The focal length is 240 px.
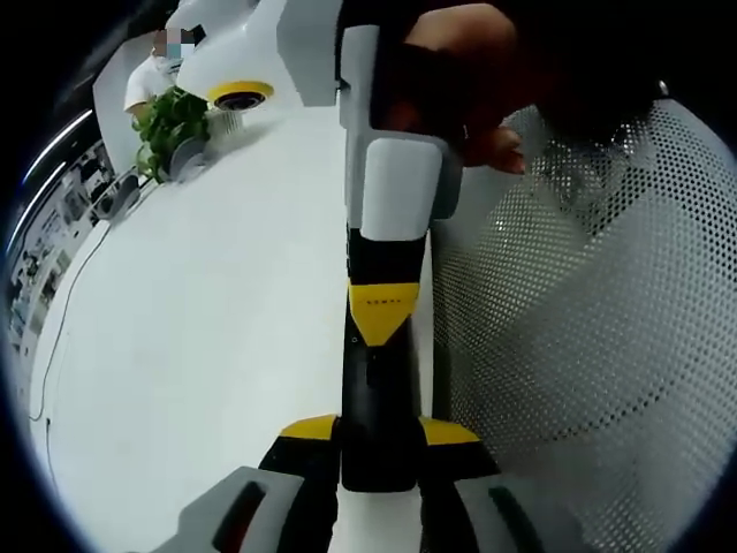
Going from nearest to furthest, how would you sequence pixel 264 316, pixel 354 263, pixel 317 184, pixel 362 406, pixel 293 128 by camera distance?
pixel 354 263, pixel 362 406, pixel 264 316, pixel 317 184, pixel 293 128

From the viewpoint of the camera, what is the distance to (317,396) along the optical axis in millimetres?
126

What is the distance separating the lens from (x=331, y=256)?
18.8 cm

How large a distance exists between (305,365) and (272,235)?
133 millimetres

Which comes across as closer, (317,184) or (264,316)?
(264,316)

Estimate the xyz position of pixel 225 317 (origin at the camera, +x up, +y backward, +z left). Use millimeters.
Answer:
(-16, -156, 117)

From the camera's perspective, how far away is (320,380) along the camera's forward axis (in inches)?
5.19

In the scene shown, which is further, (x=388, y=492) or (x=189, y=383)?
(x=189, y=383)

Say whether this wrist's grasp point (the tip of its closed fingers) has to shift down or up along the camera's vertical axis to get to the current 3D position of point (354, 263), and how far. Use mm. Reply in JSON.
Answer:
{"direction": "up", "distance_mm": 61}

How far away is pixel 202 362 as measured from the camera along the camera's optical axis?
134mm

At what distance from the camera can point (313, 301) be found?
0.164 meters

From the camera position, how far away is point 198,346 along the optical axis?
0.141 metres

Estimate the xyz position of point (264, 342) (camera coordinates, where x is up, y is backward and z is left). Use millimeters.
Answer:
(-31, -145, 77)

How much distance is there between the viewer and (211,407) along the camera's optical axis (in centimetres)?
11.7

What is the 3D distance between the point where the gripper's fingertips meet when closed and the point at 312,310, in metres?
0.069

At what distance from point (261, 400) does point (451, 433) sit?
10.7cm

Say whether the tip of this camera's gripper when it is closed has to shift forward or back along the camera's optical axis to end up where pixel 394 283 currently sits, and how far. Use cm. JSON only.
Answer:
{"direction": "back", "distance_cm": 4.0}

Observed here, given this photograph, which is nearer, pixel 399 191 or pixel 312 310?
pixel 399 191

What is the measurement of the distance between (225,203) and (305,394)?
270mm

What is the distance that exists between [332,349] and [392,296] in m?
0.072

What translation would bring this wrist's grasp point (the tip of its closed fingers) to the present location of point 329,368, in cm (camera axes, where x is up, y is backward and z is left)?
(0.8, -1.2, 2.7)

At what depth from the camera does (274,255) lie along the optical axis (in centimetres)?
19.1

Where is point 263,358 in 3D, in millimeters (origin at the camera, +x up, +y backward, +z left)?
(-40, -139, 75)

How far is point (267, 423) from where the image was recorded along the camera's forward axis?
4.54 inches

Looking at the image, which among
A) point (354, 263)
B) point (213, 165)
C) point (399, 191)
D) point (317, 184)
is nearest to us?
point (399, 191)

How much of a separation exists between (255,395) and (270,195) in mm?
228

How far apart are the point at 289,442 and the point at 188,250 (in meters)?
0.245
